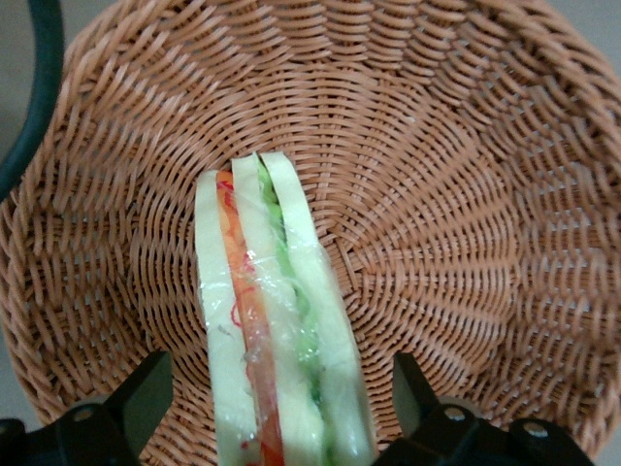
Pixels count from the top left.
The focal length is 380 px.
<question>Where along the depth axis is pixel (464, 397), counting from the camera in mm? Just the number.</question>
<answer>213</answer>
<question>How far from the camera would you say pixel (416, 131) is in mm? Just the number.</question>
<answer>195</answer>
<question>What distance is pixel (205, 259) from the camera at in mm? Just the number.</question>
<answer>143</answer>
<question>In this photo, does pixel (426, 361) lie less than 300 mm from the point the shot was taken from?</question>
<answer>yes</answer>
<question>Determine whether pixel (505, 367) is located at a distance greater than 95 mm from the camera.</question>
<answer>yes</answer>
